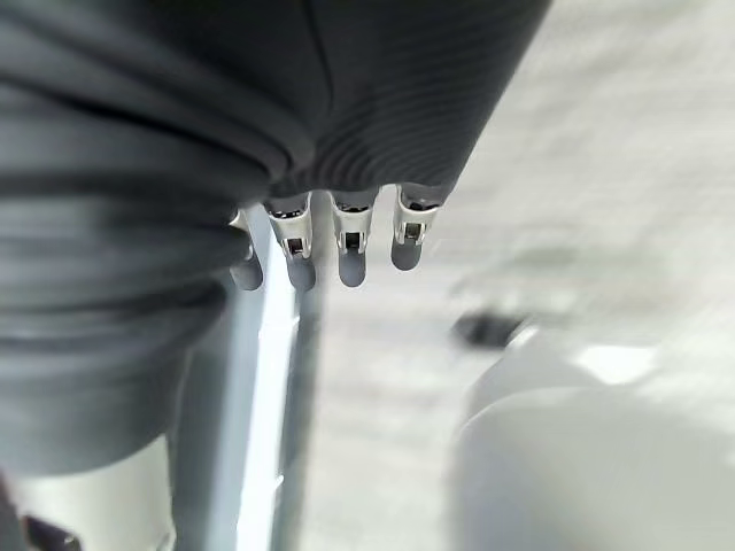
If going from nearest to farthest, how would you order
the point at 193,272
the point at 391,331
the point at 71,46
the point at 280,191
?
the point at 71,46, the point at 193,272, the point at 280,191, the point at 391,331

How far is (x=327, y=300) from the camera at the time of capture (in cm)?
70.9

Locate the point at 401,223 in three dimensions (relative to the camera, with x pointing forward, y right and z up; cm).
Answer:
(15.8, 2.3, 3.1)

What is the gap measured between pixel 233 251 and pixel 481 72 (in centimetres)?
5.3

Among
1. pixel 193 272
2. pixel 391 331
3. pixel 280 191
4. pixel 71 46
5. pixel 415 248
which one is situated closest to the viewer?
pixel 71 46

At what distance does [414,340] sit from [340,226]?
502 mm

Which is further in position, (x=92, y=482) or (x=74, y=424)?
(x=92, y=482)

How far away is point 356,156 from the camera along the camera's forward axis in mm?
81

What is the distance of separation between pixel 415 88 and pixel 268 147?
1.08 inches

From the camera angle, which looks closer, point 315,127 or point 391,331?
point 315,127

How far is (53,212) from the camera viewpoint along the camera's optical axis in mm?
44

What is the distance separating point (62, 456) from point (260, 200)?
58 millimetres

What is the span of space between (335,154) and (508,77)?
0.036 m

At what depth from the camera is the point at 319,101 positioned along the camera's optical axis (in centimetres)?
6.0

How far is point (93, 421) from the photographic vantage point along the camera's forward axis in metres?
0.062

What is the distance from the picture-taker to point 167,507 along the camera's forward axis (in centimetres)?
12.4

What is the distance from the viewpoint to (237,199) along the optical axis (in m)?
0.062

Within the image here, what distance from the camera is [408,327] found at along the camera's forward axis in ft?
2.123

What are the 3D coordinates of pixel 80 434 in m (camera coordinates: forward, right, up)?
(0.062, -0.046, -0.024)

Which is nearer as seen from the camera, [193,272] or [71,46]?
[71,46]

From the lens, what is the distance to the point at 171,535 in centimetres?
13.2

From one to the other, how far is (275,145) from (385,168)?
1.35 inches

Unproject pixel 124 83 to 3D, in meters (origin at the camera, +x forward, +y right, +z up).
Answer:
(0.040, -0.025, 0.024)
